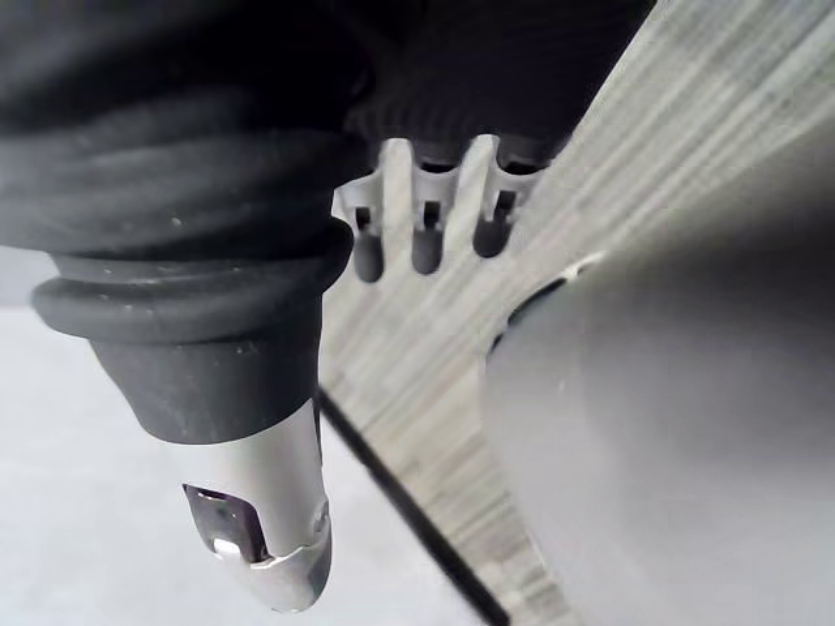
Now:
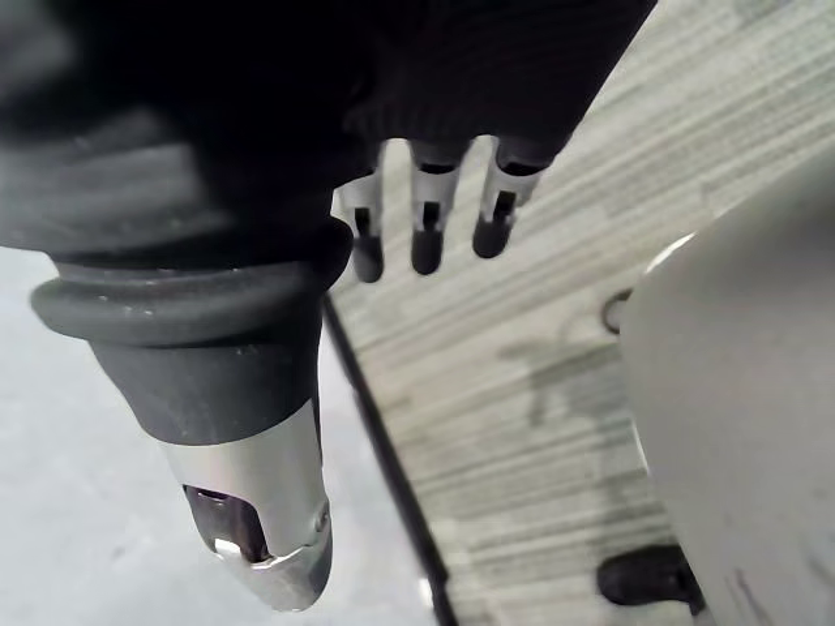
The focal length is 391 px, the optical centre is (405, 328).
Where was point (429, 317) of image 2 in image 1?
[409, 384]
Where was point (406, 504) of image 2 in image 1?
[448, 559]
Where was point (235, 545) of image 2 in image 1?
on the gripper
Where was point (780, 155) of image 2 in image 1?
[634, 154]
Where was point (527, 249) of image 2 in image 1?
[463, 301]
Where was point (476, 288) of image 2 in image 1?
[436, 347]
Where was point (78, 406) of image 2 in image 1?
[127, 571]
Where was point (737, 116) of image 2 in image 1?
[585, 135]
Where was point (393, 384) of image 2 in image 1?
[401, 451]
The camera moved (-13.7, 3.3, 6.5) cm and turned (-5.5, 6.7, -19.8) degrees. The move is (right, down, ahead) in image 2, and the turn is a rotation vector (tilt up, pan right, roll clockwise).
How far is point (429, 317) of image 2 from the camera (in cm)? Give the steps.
In image 1: (409, 384)
Lens distortion: small
Corrected for the turn = (409, 384) rotated by (5.5, -6.7, 19.8) degrees = (351, 337)
Disparity in x = 351 - 429 = -78 px
Pixels from centre = 351 - 405 = -54 px
Depth = (focal length * move right - pixels from centre * move ahead) / disparity = (391 * (-13.7) - (-54) * 6.5) / (-78) = (-5356.7 - (-351)) / (-78) = -5005.7 / (-78) = 64.2 cm
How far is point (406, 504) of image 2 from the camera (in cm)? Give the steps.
In image 1: (448, 559)
Lens distortion: small
Corrected for the turn = (448, 559) rotated by (5.5, -6.7, 19.8) degrees = (331, 506)
Disparity in x = 331 - 406 = -75 px
Pixels from centre = 331 - 405 = -74 px
Depth = (focal length * move right - pixels from centre * move ahead) / disparity = (391 * (-13.7) - (-74) * 6.5) / (-75) = (-5356.7 - (-481)) / (-75) = -4875.7 / (-75) = 65.0 cm
